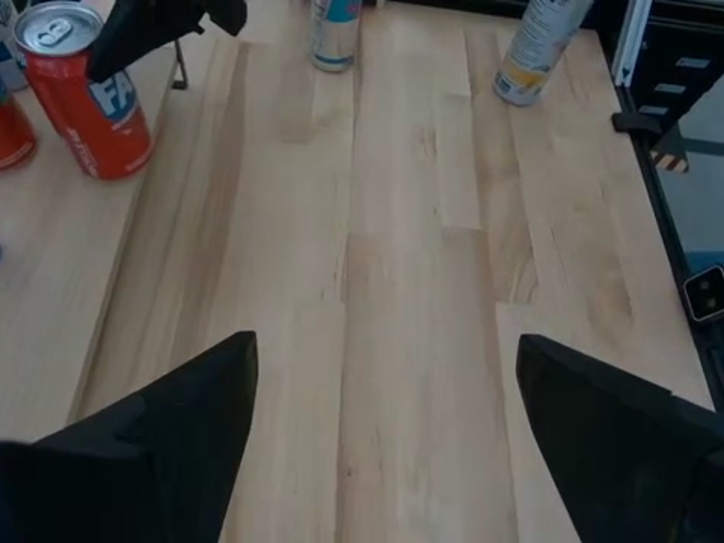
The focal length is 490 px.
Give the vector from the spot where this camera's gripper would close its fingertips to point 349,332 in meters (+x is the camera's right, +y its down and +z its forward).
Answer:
(-0.020, 0.033, 0.312)

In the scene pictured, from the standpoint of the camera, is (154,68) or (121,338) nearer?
(121,338)

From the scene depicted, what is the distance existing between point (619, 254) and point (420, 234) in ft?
0.69

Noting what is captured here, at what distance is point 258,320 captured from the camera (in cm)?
41.4

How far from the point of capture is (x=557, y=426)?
0.09 m

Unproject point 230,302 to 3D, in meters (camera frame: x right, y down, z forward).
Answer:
(-0.114, 0.027, 0.419)

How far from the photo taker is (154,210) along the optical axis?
45.1 cm

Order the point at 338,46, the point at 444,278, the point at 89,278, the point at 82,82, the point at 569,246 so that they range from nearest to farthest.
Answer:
the point at 82,82, the point at 89,278, the point at 444,278, the point at 569,246, the point at 338,46

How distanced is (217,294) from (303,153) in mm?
181

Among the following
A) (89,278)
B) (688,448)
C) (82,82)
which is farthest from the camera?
(89,278)

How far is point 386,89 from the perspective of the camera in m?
0.57

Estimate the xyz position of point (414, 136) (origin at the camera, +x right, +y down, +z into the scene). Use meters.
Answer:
(0.057, -0.149, 0.542)

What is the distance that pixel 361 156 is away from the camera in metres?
0.52

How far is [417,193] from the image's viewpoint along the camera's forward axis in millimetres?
505

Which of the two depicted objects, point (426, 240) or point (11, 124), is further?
point (426, 240)

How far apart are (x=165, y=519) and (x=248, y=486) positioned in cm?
32.0

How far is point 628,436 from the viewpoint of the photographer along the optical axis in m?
0.07

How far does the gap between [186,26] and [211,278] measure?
19.9cm

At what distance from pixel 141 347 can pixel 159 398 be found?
0.35m

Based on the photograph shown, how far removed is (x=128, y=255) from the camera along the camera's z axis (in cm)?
42.5

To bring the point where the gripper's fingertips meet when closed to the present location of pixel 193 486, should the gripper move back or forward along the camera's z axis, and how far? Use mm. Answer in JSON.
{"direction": "back", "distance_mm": 39}

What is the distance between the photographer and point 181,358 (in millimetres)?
390

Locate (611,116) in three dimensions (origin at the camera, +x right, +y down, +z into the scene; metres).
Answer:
(0.308, -0.191, 0.605)

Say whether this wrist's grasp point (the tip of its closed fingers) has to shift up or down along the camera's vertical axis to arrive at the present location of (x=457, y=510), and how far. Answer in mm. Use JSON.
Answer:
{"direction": "down", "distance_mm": 160}

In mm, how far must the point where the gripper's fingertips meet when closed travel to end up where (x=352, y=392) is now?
298

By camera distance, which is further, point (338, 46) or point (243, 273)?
point (338, 46)

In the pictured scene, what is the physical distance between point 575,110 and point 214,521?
25.19 inches
